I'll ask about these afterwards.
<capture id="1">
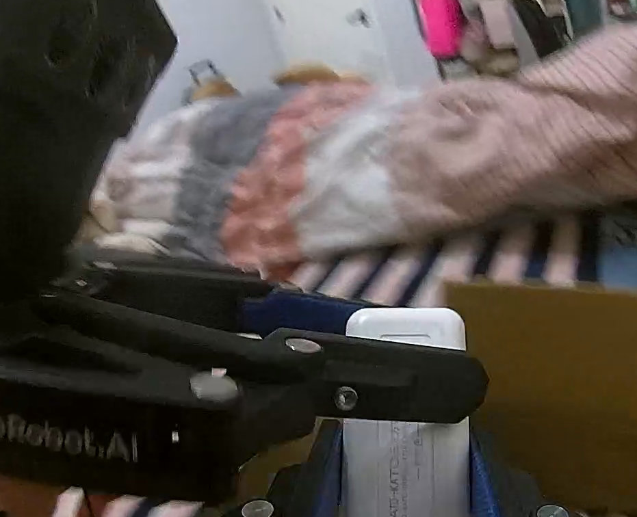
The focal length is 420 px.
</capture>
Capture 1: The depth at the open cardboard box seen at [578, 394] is 15.9 cm.
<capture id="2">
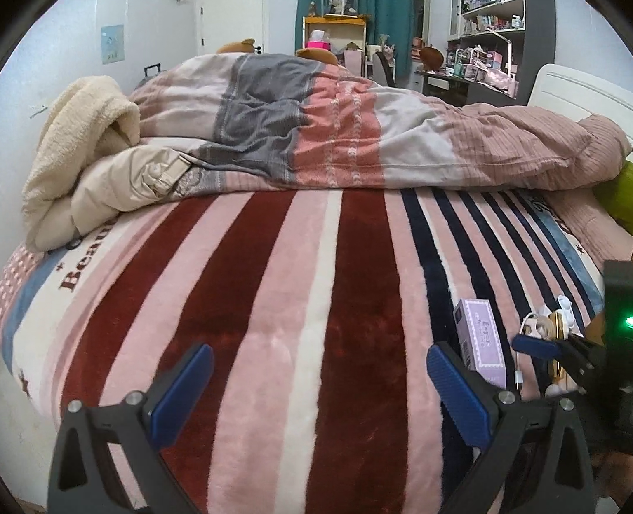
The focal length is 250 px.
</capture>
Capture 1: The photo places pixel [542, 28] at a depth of 155.2 cm.
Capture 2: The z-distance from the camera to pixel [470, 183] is 41.5 cm.
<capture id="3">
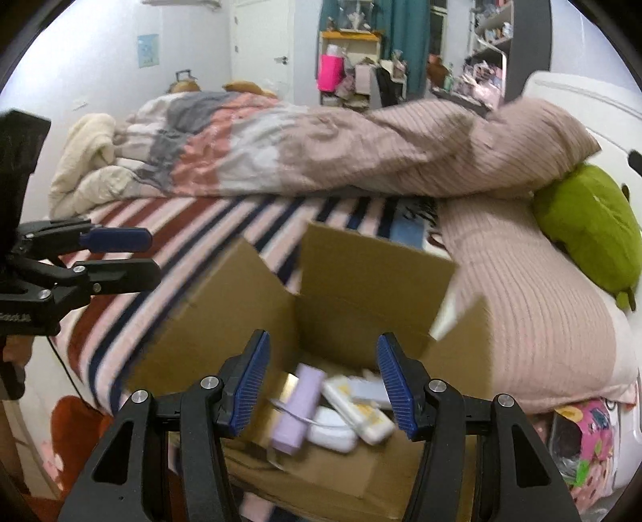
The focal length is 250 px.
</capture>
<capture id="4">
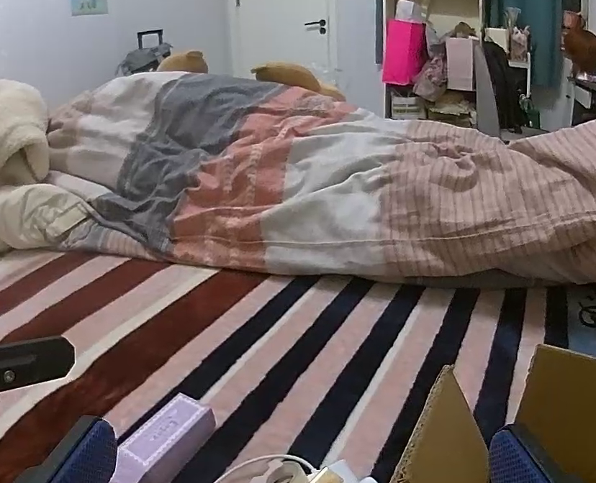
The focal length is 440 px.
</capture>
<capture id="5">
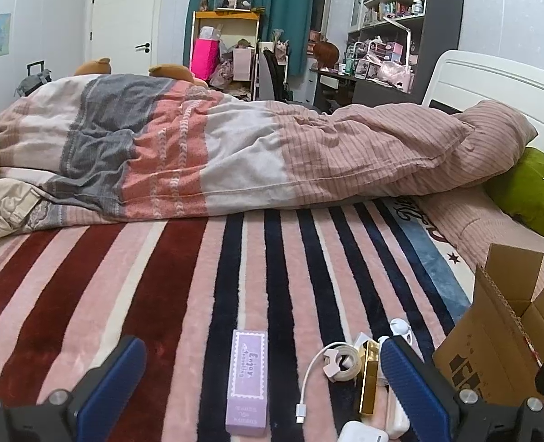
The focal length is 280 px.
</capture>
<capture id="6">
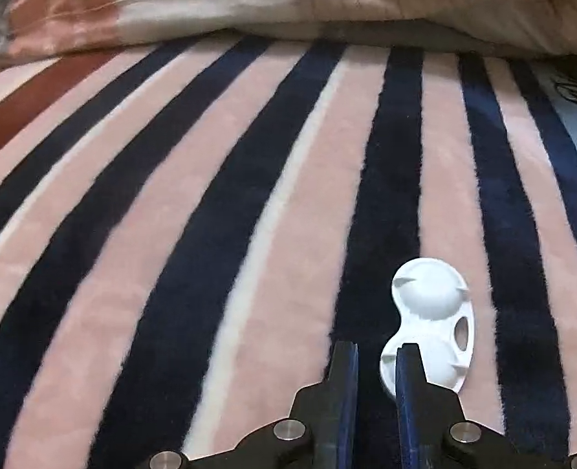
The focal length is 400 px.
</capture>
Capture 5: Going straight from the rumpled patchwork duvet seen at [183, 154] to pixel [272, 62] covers 170.4 cm.
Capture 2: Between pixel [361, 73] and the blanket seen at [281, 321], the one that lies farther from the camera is pixel [361, 73].
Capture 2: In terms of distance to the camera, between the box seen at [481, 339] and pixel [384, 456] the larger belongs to the box seen at [481, 339].
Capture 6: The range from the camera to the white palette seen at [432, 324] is 13.7 cm.
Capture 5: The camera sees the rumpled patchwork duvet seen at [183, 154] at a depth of 48.5 cm.
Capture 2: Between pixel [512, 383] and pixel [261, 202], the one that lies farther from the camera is pixel [261, 202].
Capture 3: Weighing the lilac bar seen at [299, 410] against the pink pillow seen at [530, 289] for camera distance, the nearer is the lilac bar.
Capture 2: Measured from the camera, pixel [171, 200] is 38.6 cm away.
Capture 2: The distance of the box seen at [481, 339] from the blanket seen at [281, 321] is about 19.1 cm.
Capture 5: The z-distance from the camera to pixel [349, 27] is 225.7 cm.
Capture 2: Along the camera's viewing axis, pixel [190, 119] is 40.5 cm out.
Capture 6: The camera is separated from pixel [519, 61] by 37.1 cm.
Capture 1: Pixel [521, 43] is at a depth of 155.4 cm.
